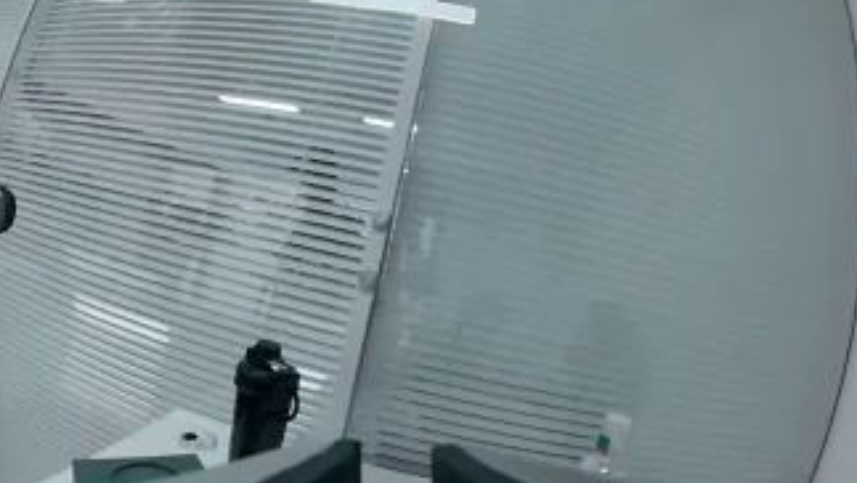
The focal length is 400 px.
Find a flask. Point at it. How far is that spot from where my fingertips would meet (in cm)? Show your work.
Where the fingertips would meet: pixel (356, 434), depth ≈ 10.7 cm
Flask: pixel (261, 396), depth ≈ 48.9 cm
Forward = object depth − fingertip depth = 48.9 − 10.7 = 38.2 cm
Right of the fingertips ≈ -14.8 cm
Down from the fingertips ≈ 14.2 cm
Straight-line distance = √(forward² + right² + down²) = √(38.2² + (-14.8)² + 14.2²) = 43.4 cm
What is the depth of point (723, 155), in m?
0.640
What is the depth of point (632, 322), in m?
0.648
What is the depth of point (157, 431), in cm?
60.1
